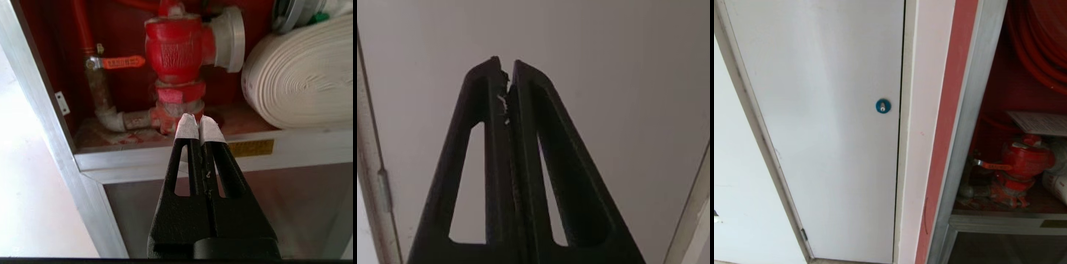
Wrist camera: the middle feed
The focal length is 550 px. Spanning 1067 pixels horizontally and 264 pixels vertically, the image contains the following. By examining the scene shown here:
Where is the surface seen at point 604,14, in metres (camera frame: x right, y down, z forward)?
(0.086, -0.147, 0.701)

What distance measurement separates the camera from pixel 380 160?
0.882m

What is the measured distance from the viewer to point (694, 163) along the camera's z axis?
895 millimetres

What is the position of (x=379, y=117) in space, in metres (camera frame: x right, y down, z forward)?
(-0.233, -0.022, 0.815)

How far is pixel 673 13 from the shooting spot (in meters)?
0.703

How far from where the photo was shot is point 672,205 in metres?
0.970

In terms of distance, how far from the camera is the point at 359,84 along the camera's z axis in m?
0.768

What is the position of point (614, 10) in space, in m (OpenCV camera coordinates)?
(0.097, -0.151, 0.696)

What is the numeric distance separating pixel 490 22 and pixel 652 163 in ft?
1.170

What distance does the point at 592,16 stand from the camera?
0.701 metres

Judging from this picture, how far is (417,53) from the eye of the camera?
2.403 ft

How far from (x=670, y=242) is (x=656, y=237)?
28mm

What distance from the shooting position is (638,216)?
3.233ft

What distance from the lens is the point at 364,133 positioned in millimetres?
836
